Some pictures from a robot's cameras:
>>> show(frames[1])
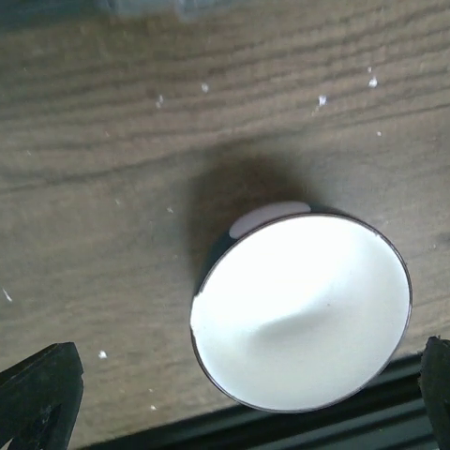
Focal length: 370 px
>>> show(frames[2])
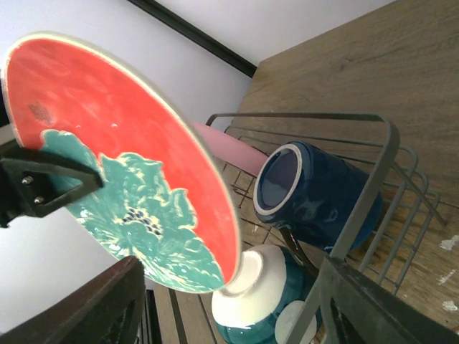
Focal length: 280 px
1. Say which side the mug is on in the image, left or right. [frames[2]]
Right
